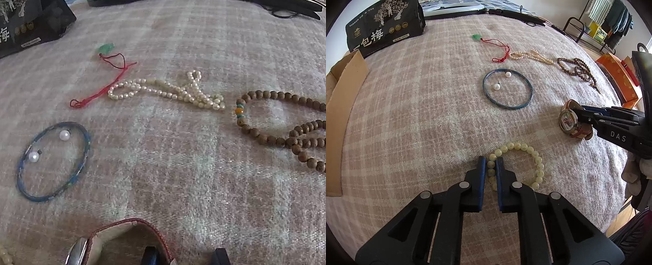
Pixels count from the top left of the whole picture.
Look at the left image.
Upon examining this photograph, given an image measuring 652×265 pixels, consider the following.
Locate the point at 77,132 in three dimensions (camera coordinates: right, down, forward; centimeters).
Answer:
(-6.9, -0.3, 17.9)

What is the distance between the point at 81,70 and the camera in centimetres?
24.2

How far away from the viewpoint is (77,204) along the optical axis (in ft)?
0.45

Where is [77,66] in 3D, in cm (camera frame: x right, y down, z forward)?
(-9.8, -8.2, 25.1)

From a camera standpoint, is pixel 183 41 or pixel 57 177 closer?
pixel 57 177

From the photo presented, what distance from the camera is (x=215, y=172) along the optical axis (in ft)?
0.45

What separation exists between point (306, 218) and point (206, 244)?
6.2 centimetres

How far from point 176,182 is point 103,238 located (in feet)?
0.18

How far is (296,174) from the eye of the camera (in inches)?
4.98

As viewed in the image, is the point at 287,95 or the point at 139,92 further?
the point at 139,92

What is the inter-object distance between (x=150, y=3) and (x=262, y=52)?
0.24 metres

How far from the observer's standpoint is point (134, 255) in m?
0.11

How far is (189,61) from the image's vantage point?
0.22 m

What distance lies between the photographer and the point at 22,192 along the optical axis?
153 millimetres

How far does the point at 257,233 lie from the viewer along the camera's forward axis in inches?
4.29

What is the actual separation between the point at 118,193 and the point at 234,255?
7.9cm

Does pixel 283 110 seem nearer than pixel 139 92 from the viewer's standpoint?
Yes

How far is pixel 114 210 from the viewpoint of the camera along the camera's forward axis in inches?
5.17

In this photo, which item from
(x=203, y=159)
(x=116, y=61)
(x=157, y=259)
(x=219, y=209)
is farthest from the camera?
(x=116, y=61)

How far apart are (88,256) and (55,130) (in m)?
0.12

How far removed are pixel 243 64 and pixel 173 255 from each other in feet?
0.58

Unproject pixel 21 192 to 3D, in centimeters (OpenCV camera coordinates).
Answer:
(-11.2, 3.9, 15.2)

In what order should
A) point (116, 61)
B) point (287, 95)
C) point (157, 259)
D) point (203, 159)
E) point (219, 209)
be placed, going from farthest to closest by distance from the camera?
point (116, 61) → point (287, 95) → point (203, 159) → point (219, 209) → point (157, 259)
